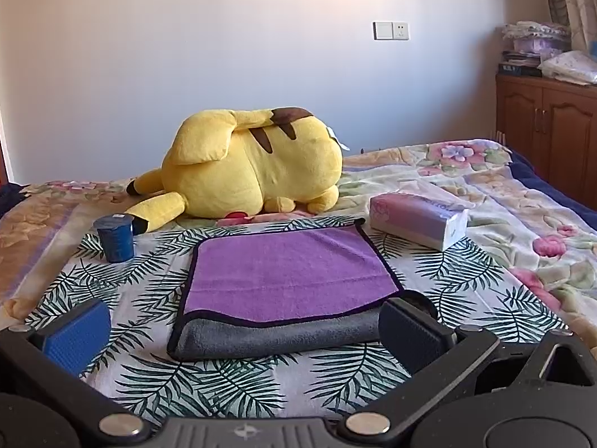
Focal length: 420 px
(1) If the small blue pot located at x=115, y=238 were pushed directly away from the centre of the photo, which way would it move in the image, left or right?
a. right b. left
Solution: b
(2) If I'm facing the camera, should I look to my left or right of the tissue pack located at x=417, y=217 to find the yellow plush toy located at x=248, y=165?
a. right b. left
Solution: a
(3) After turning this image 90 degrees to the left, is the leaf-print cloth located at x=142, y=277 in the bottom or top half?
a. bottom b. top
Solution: a
